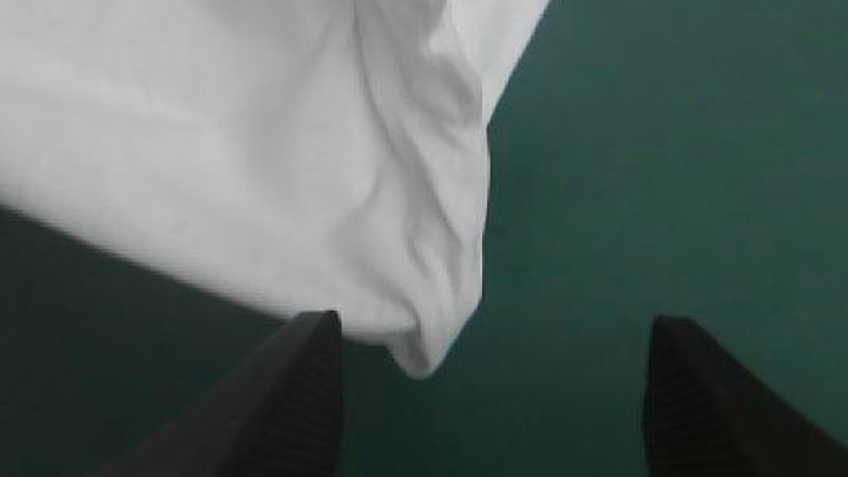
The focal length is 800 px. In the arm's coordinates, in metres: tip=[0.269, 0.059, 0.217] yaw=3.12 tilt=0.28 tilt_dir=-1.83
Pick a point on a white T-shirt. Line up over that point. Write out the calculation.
White T-shirt: at (251, 25)
Spot straight below the gripper: (460, 228)
Error right in the picture ~ -0.063 m
Error up in the picture ~ 0.061 m
Picture right, in the arm's axes = (cos(yaw), sin(yaw)) = (cos(3.12), sin(3.12)) = (-1.000, 0.022)
Picture up, in the arm's axes = (-sin(yaw), cos(yaw)) = (-0.022, -1.000)
Move = error right * picture right + error up * picture up = -0.063 * (-1.000, 0.022) + 0.061 * (-0.022, -1.000) = (0.062, -0.062) m
Goal = tip + move = (0.269, 0.059) + (0.062, -0.062) = (0.331, -0.003) m
Distance to move = sqrt(0.062**2 + (-0.062)**2) = 0.088 m
Lined up to begin with (within 0.02 m)? 0.088 >= 0.02, so no
